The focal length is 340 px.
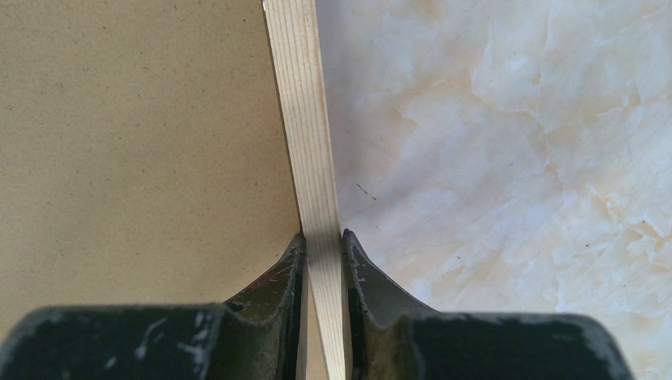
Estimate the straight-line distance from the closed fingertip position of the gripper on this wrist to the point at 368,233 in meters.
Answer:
0.026

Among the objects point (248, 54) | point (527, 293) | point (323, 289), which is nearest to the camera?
point (248, 54)

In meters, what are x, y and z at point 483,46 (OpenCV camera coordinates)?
(0.057, -0.057, 0.132)

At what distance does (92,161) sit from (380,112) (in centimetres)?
11.3

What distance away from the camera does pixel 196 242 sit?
15.0cm

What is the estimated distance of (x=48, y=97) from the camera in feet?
0.380

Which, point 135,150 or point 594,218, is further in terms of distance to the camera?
point 594,218

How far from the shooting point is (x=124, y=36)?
11.0cm

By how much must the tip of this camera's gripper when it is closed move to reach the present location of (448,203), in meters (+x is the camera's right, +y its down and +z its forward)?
(0.058, -0.015, 0.014)

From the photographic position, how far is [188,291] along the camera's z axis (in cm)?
16.2

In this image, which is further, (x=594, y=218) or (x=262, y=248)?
(x=594, y=218)

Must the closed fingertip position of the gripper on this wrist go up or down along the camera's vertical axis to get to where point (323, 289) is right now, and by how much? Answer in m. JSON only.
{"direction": "down", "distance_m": 0.026}

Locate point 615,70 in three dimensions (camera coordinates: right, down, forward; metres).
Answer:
(0.117, -0.051, 0.142)

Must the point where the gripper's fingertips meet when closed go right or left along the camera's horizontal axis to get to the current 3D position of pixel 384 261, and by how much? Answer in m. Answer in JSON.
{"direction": "right", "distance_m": 0.029}

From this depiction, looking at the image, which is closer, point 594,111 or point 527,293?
point 594,111

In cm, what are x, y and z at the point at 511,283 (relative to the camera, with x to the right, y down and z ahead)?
(9.9, 5.1, 19.2)

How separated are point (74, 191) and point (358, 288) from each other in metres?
0.121

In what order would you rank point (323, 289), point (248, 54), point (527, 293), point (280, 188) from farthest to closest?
point (527, 293)
point (323, 289)
point (280, 188)
point (248, 54)

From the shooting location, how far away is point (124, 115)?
0.399ft

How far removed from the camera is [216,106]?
124 millimetres

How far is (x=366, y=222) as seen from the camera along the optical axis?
16.3 cm

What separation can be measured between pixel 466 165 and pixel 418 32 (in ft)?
0.202

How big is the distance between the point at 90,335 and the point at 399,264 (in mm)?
157

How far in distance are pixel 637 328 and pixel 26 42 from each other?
1.142ft

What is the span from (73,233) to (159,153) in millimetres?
54

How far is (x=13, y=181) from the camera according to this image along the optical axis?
128mm

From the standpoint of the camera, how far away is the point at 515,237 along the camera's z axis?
0.177 m
